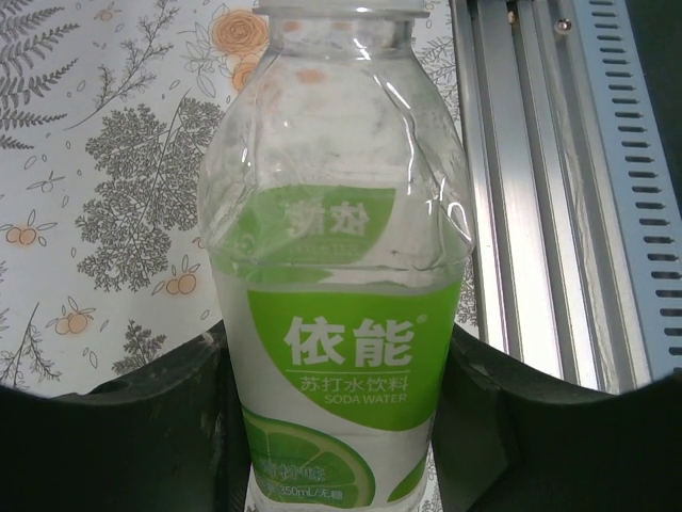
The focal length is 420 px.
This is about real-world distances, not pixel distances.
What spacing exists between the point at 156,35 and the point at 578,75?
0.29m

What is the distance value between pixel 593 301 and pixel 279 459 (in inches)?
8.23

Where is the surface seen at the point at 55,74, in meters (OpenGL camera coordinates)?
(-0.183, 0.119, -0.269)

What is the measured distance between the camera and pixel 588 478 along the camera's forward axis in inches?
1.88

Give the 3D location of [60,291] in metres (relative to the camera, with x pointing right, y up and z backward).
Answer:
(-0.151, -0.019, -0.225)

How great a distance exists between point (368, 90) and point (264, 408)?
0.07 m

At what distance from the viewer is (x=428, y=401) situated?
9.7 centimetres

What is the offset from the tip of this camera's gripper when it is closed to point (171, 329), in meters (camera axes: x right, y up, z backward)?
(-0.090, -0.020, -0.072)

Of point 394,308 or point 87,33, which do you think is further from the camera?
point 87,33

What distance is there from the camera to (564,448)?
5.0 centimetres

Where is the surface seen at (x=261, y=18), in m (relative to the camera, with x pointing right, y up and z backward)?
(-0.053, 0.167, -0.290)

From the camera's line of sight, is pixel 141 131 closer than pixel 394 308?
No

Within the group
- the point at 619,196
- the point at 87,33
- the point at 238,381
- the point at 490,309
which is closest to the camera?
the point at 238,381

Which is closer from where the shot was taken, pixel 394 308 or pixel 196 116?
pixel 394 308

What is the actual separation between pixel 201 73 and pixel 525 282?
9.54 inches

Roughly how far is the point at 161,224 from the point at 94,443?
0.674ft

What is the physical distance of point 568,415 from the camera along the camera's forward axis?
46 mm

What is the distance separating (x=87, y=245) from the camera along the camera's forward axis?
234 mm

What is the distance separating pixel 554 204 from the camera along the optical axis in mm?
255

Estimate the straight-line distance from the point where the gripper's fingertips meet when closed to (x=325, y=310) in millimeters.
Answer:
71

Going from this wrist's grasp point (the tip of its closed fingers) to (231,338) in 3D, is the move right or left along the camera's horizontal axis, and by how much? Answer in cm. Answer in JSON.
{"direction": "left", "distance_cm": 2.4}

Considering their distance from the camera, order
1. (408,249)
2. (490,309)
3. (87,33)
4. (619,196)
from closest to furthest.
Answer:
(408,249) → (490,309) → (619,196) → (87,33)

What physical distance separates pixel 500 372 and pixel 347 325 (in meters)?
0.03

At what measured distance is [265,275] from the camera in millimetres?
77

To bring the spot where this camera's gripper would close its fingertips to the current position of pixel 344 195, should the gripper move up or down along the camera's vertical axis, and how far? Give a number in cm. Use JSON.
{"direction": "up", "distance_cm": 3.0}

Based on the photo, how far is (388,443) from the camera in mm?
99

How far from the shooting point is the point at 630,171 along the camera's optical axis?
0.26 meters
